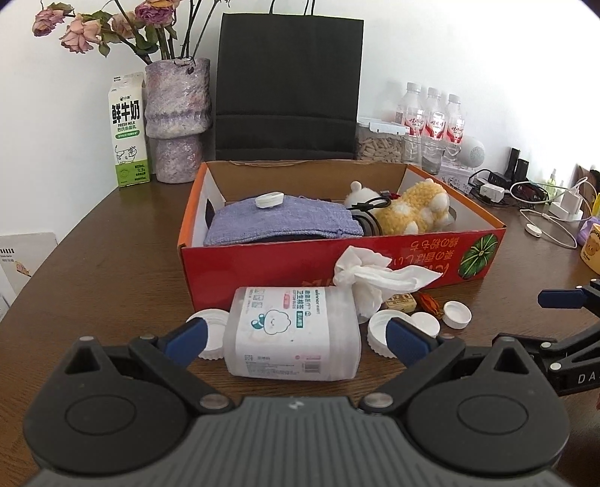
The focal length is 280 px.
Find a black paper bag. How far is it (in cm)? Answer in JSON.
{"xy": [288, 73], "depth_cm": 41.8}
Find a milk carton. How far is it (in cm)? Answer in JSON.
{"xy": [126, 102], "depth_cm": 40.6}
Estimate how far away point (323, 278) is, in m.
0.220
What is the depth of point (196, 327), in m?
0.122
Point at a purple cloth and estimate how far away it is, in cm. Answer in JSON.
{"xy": [240, 222], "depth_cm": 25.1}
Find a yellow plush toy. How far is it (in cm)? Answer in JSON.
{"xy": [422, 210], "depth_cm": 28.3}
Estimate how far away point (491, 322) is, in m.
0.227
